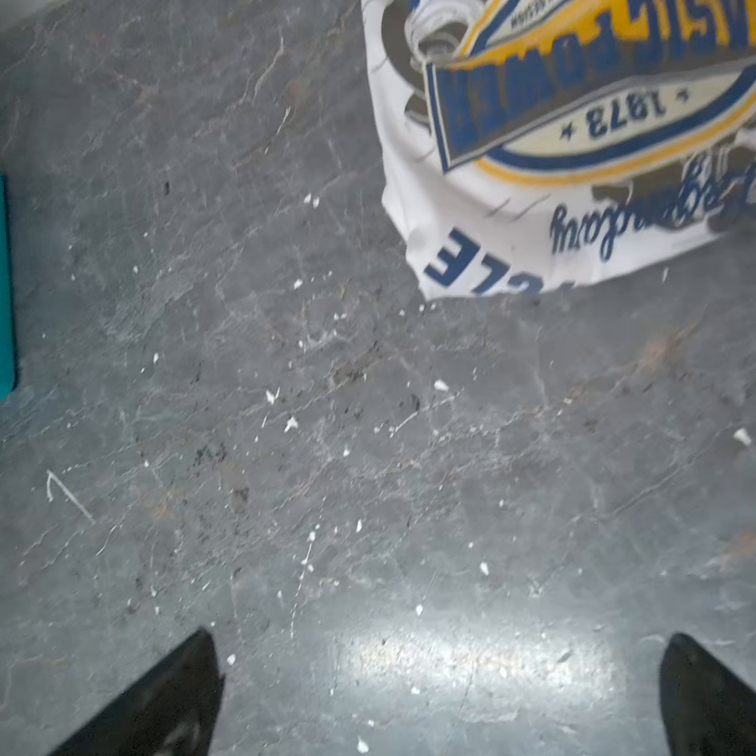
Up or down, going by the wrist camera, to point the end effector at the cloth located at (592,134)?
=> It has to go up to point at the cloth located at (592,134).
How much more must the gripper move forward for its fingers to be level with the cloth located at (592,134)? Answer in m.
=> That'd be 0.178 metres.
Left/right offset of the cloth located at (592,134) with respect to the end effector? Answer in m.
=> That's 0.073 metres to the right.
